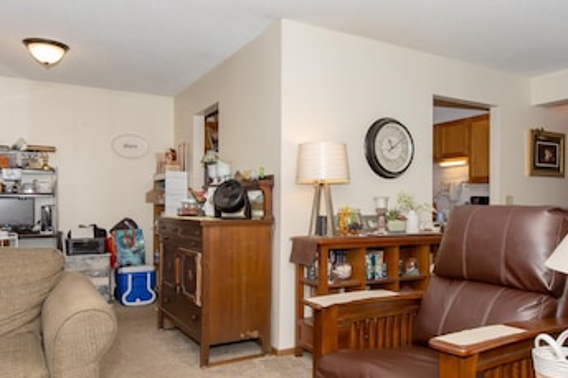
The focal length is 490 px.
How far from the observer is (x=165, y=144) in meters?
6.35

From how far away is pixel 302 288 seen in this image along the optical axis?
3.59 m

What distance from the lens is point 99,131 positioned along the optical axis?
19.7 feet

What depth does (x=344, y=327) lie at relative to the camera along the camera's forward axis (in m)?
1.97

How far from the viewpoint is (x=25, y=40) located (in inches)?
165

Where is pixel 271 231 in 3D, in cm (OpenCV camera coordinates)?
(-8, 32, 366)

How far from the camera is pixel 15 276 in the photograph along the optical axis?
2365 mm

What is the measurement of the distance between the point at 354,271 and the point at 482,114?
8.48 ft

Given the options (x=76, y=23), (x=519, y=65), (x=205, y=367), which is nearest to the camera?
(x=205, y=367)

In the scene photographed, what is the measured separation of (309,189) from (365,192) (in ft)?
1.80

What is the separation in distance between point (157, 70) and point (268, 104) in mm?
1821

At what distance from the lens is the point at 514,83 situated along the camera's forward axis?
4.95 m

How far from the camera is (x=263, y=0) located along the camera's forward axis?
3337 millimetres

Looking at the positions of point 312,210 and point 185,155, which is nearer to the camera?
point 312,210

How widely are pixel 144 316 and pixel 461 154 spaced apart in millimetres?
3716

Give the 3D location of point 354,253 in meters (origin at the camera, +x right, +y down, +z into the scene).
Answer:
(0.52, 0.47, 3.56)

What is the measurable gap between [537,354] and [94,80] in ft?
17.7

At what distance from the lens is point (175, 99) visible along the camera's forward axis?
6.34 m

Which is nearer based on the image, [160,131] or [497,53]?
[497,53]

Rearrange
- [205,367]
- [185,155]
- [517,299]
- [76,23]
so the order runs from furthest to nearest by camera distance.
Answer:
[185,155]
[76,23]
[205,367]
[517,299]

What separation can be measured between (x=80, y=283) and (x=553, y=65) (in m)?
4.48

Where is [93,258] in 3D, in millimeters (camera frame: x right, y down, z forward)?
(-1989, 739, 5417)

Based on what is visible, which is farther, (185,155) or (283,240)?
(185,155)
